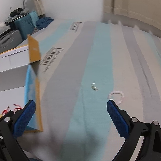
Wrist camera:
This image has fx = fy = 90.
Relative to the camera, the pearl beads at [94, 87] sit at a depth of 370 mm.
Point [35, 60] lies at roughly 365 mm from the camera.
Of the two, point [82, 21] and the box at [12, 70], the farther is point [82, 21].
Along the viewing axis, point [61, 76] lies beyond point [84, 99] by 76 mm.
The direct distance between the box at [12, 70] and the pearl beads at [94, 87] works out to 354 mm.
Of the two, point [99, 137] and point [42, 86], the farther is point [42, 86].
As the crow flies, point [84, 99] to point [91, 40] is 520 mm.
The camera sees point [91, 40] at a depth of 661 mm.
